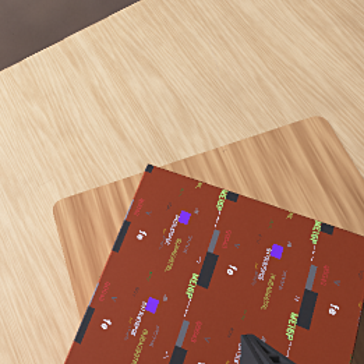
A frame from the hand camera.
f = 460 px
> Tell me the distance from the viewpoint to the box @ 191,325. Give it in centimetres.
26.9 centimeters
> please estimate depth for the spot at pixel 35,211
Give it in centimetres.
39.2 centimeters
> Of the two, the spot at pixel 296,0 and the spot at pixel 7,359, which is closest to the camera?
The spot at pixel 7,359
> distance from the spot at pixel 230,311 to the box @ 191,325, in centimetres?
2.3 centimeters
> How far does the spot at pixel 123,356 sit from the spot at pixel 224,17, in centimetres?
34.5 centimeters
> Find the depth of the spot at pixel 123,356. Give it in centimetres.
26.1 centimeters
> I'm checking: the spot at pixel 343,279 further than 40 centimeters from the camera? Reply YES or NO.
NO
